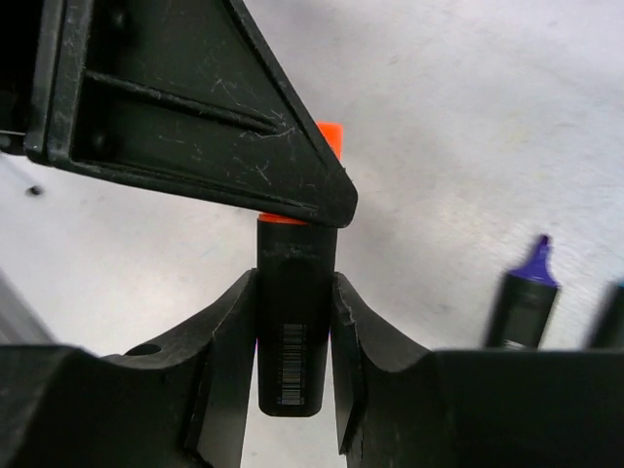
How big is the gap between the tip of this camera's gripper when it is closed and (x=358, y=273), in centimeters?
11.2

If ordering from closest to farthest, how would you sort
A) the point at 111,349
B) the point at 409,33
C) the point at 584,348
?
the point at 584,348
the point at 409,33
the point at 111,349

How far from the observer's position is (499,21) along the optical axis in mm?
232

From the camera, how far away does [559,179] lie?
0.712 ft

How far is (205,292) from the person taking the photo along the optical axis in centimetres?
29.5

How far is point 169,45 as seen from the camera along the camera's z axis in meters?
0.101

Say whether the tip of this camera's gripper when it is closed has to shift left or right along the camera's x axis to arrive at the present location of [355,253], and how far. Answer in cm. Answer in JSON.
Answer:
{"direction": "right", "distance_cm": 3.5}

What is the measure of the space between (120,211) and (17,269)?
143mm

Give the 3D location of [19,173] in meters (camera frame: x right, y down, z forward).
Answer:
(-0.292, -0.066, 0.375)

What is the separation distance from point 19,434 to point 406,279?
227 mm

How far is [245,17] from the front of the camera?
0.101 metres

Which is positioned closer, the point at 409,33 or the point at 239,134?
the point at 239,134

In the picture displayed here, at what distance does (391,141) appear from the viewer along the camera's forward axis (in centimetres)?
25.1

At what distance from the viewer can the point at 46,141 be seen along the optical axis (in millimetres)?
91

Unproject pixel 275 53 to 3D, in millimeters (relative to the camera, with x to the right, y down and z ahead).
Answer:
(-28, -140, 285)

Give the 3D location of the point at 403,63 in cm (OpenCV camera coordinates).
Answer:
(6.0, -11.6, 25.1)

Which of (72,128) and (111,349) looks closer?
(72,128)

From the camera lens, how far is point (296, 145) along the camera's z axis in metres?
0.115

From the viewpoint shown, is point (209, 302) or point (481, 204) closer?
point (481, 204)

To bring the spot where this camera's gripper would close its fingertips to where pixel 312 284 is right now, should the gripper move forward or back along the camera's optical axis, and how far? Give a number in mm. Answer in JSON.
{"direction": "back", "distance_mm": 20}

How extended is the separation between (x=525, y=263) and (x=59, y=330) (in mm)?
384

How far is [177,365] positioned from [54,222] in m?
0.371

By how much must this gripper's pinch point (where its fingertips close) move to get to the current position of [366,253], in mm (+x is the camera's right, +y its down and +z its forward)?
(42, -8, 104)

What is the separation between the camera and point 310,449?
0.850 feet

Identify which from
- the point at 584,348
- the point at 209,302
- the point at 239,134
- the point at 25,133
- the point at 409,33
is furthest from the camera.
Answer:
the point at 209,302

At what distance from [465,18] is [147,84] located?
0.220 m

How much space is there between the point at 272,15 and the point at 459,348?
0.271 meters
